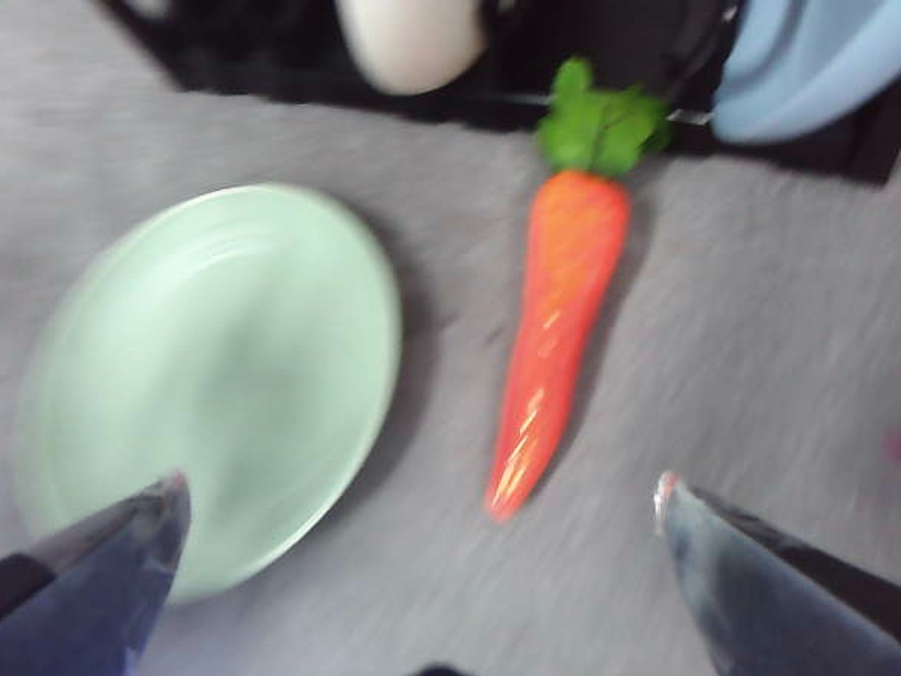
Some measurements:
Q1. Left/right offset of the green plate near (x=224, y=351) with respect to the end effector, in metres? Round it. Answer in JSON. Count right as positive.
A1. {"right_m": -0.11}

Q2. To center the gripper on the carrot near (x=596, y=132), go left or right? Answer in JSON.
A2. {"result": "right"}

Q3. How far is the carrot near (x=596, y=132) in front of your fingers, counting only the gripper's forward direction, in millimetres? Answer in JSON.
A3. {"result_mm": 176}

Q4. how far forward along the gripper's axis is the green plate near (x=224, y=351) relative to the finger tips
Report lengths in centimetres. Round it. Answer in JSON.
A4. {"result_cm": 22}

